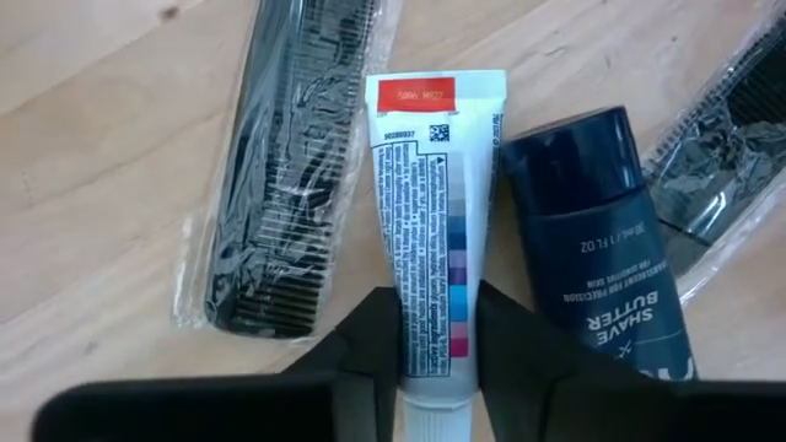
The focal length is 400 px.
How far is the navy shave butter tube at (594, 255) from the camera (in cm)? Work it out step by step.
Physical size: about 2.9 cm
Edges: (528, 272), (663, 239)
Size in the image = sqrt((663 - 528)^2 + (272 - 239)^2) = 139 px
Distance from the camera = focal length * physical size / size in the image = 400 * 2.9 / 139 = 8.3 cm
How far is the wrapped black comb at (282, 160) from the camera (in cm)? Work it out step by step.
Physical size: about 3.0 cm
Edges: (228, 149), (346, 174)
Size in the image = sqrt((346 - 228)^2 + (174 - 149)^2) = 121 px
Distance from the camera = focal length * physical size / size in the image = 400 * 3.0 / 121 = 9.9 cm
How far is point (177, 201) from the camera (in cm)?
10.0
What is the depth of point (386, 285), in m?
0.103
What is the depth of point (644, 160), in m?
0.104
